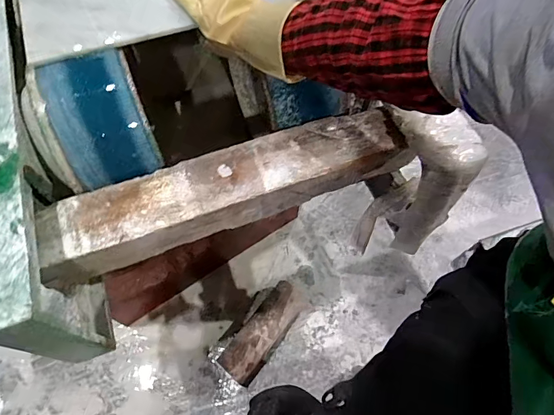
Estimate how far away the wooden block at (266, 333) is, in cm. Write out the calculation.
Edges: (296, 287), (230, 375)
True size ≈ 30.2 cm
Apparent size = √((296 - 230)² + (375 - 287)²) = 110 px
Focal length ≈ 390 px
Depth = focal length · true size / apparent size = 390 · 30.2 / 110 = 107.1 cm
